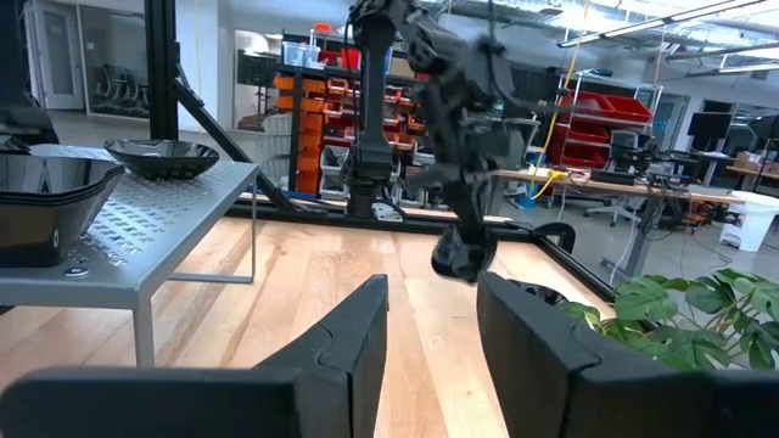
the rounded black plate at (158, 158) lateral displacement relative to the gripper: Left: 224 mm
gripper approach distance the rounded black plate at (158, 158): 259 mm
